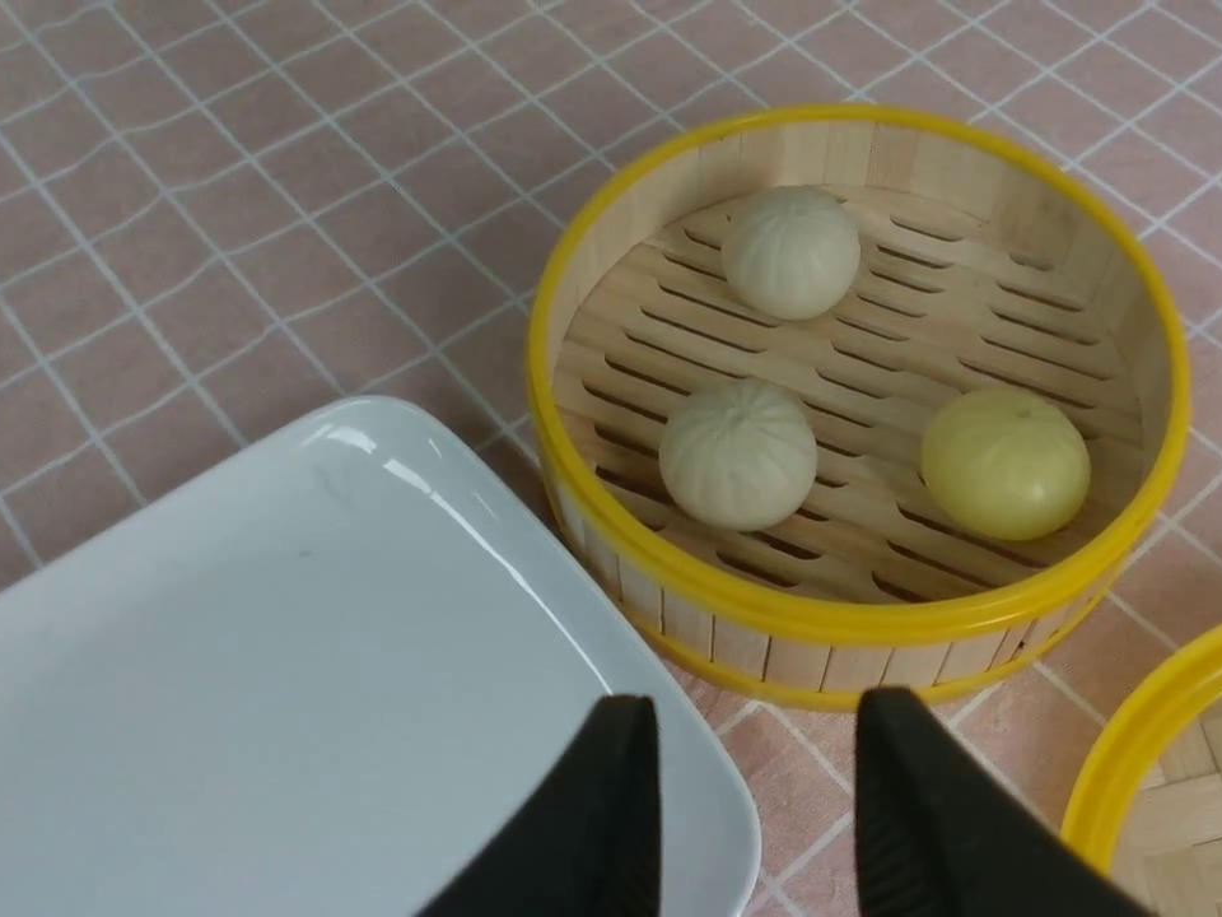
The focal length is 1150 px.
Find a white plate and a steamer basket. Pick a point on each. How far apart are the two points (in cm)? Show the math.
White plate: pixel (242, 721), depth: about 38.2 cm
Steamer basket: pixel (814, 609), depth: about 33.8 cm
Gap across the image: about 18.9 cm
Depth gap = 38.2 - 33.8 = 4.4 cm
Distance = sqrt(gap across the image^2 + depth gap^2) = sqrt(18.9^2 + 4.4^2) = 19.4 cm
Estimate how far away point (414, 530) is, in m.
0.417
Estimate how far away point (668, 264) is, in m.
0.461
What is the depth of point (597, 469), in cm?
41.0
